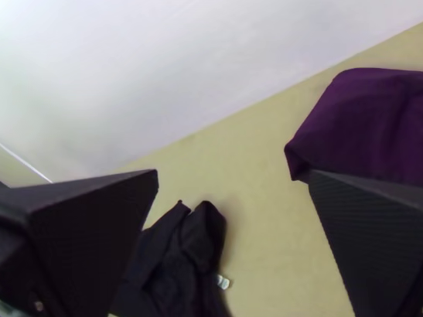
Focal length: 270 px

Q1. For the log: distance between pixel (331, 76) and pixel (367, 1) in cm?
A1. 20.8

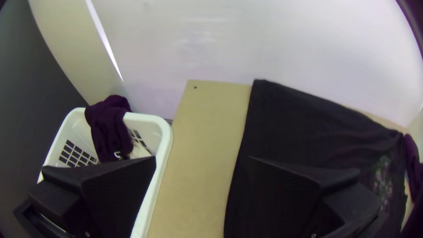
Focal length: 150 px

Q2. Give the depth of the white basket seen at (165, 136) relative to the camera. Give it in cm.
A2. 27.1

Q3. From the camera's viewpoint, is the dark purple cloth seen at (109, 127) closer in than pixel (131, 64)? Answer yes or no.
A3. Yes

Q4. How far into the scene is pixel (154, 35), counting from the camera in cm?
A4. 40.8

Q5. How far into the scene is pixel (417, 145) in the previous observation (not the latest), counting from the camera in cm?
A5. 22.3

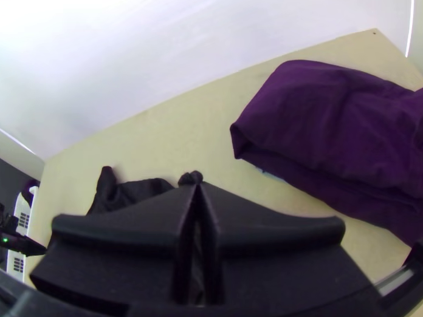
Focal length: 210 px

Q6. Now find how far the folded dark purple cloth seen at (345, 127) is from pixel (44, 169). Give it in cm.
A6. 98.5

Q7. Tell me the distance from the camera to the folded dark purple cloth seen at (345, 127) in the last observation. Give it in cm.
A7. 21.1

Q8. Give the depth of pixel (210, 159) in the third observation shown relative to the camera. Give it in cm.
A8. 35.0

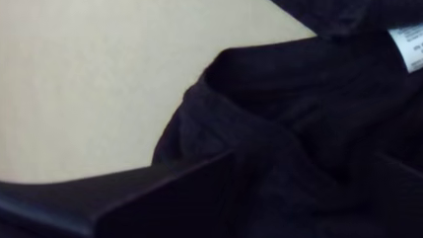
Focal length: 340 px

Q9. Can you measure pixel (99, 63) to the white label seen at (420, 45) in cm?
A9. 17.8

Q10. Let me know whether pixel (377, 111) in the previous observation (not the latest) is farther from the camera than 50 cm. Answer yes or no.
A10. No

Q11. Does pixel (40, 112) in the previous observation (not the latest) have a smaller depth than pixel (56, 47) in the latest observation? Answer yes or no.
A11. No

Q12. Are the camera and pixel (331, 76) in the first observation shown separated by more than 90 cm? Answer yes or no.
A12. No

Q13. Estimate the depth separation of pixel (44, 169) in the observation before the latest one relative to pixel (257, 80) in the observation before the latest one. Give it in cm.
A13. 30.0

